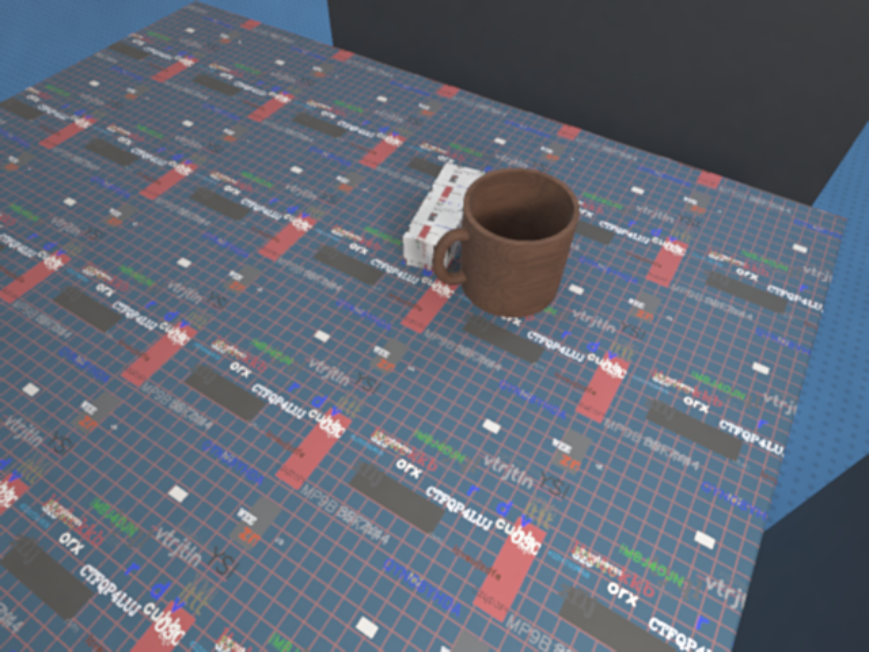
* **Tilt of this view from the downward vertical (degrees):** 38
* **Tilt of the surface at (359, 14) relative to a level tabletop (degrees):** 90
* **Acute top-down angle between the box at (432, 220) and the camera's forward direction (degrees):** 20
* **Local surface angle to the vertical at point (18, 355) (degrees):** 90
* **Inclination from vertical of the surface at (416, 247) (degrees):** 1
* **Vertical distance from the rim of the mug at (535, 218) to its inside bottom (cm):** 8.0
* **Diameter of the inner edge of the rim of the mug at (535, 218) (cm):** 8.0
